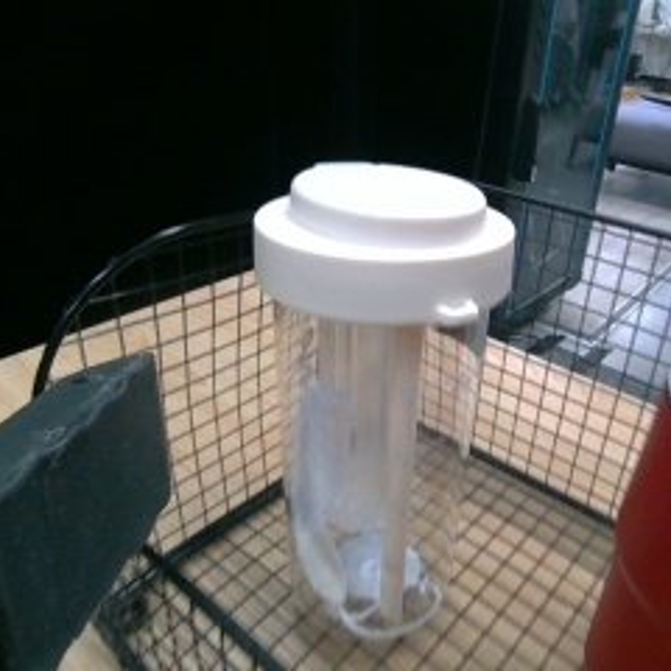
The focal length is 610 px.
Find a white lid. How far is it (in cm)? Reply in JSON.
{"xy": [381, 244], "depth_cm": 16.9}
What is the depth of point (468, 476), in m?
0.345
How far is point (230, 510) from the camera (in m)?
0.306
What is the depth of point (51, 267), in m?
1.030
